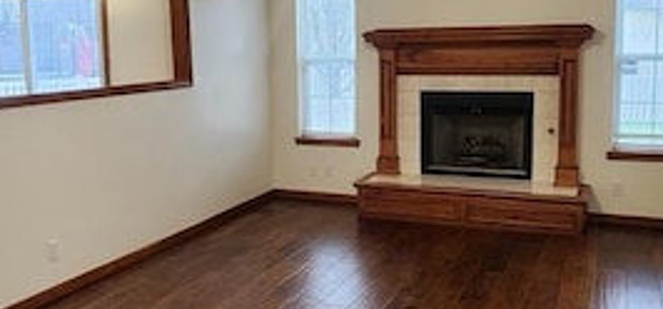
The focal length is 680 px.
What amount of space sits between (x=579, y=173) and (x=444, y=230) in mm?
1165

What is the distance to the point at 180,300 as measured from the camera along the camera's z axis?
3.96 metres

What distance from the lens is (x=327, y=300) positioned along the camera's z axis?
389cm

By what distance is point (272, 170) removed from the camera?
6419mm

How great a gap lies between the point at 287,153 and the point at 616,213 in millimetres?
2884

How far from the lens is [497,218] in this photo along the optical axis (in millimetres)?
5165

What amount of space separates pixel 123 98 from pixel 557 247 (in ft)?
10.2

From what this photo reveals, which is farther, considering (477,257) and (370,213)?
(370,213)

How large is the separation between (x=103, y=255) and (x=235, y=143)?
1731 millimetres

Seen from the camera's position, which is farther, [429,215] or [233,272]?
[429,215]

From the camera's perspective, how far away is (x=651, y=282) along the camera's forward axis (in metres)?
4.04

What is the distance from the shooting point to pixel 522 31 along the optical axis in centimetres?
515

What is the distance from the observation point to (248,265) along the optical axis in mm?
4547

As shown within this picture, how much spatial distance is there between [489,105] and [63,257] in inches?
132

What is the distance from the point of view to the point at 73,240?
13.6 ft

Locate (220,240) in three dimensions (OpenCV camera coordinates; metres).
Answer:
(-0.83, 0.64, 5.14)

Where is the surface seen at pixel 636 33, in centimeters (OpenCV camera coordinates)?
(231, -92, 505)

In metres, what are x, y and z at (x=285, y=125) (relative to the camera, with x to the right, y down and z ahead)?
(-0.43, -0.27, 6.32)

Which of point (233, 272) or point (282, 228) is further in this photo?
point (282, 228)

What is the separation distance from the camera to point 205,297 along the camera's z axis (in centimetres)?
399

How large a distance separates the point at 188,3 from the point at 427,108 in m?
2.12
